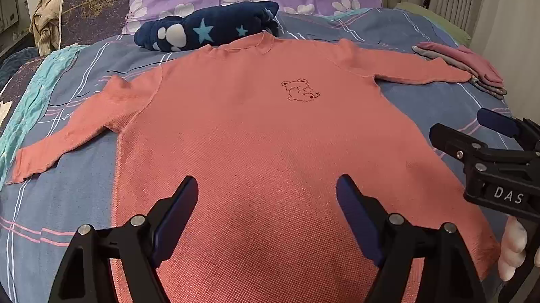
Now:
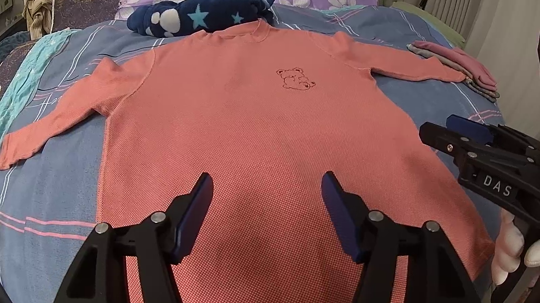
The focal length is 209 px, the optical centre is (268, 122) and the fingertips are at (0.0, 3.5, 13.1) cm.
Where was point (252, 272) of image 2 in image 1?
[258, 275]
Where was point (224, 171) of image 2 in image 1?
[231, 183]
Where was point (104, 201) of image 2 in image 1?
[118, 214]
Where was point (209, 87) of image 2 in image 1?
[216, 102]
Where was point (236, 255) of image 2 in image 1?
[242, 260]
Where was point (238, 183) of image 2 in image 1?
[244, 193]
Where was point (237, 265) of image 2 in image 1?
[243, 269]
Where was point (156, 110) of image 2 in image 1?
[166, 127]
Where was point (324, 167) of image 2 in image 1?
[330, 177]
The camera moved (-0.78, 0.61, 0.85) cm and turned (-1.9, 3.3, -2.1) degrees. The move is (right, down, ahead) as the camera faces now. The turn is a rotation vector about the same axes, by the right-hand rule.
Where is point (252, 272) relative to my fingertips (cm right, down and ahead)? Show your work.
Match in image 1: (258, 275)
Lens distortion: large, but it has little effect on this depth
Without the rotation = (258, 275) rotated by (1.9, -3.3, 2.1) degrees = (241, 265)
Disparity in x = 241 - 252 = -11 px
Pixels from centre = 241 - 268 = -27 px
Depth = (focal length · move right - pixels from centre · move ahead) / disparity = (209 · (-0.78) - (-27) · 0.85) / (-11) = (-163.02 - (-22.95)) / (-11) = -140.07 / (-11) = 12.7 cm
Right of the camera ≈ -1.2 cm
Down from the camera ≈ 11.3 cm
Offset = (right, down, depth) - fingertips = (-1.2, 11.3, 12.7) - (0.0, 3.5, 13.1) = (-1.2, 7.8, -0.4) cm
Between the fingers? no
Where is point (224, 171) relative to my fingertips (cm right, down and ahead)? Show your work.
Match in image 1: (231, 183)
Lens distortion: small
Without the rotation = (231, 183) rotated by (1.9, -3.3, 2.1) degrees = (217, 175)
Disparity in x = 217 - 224 = -7 px, too small to triangulate
Estimated depth ≈ 17.6 cm
Right of the camera ≈ -3.8 cm
Down from the camera ≈ 4.3 cm
Offset = (right, down, depth) - fingertips = (-3.8, 4.3, 17.6) - (0.0, 3.5, 13.1) = (-3.8, 0.8, 4.5) cm
Between the fingers? no
